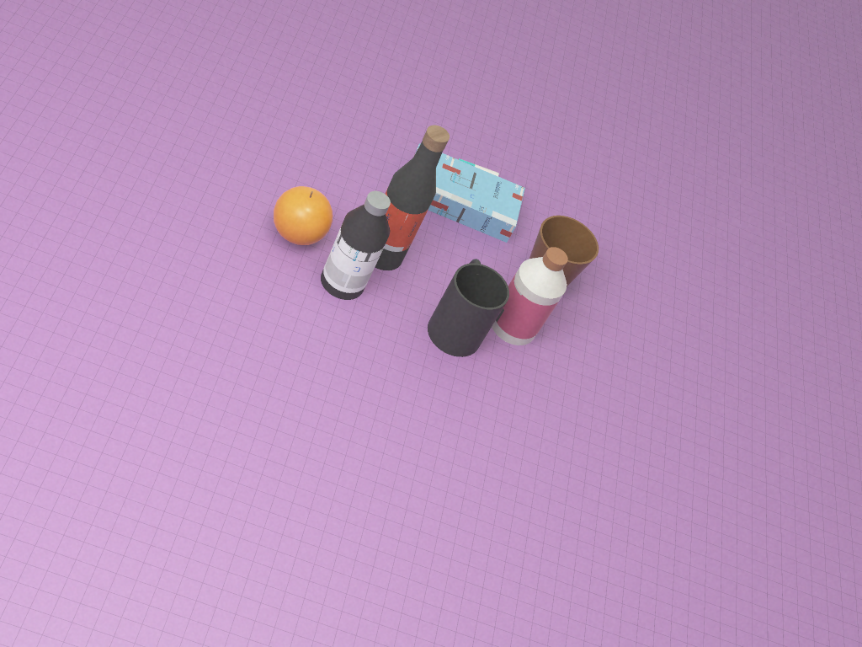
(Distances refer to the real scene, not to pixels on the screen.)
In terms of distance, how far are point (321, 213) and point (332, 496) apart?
39.0cm

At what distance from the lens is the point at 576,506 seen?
1.49 metres

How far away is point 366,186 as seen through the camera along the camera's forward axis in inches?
67.57

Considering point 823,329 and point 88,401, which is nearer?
point 88,401

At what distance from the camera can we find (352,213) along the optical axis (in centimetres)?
149.3

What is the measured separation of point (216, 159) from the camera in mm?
1648

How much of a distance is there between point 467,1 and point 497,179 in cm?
48.3

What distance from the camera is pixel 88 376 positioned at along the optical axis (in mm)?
1367

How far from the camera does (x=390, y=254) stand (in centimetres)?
160.2

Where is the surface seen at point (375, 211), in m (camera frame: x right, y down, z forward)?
(-0.068, -0.138, 1.464)

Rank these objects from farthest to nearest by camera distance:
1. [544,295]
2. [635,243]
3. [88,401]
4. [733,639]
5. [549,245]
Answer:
1. [635,243]
2. [549,245]
3. [544,295]
4. [733,639]
5. [88,401]

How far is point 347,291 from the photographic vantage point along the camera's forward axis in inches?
61.25

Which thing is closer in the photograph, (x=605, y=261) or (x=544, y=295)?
(x=544, y=295)

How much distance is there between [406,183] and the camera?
1517mm

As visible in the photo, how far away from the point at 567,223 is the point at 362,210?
0.35 m

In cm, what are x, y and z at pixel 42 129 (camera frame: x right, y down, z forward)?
(-51.3, -25.6, 157.4)

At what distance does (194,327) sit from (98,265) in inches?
5.62

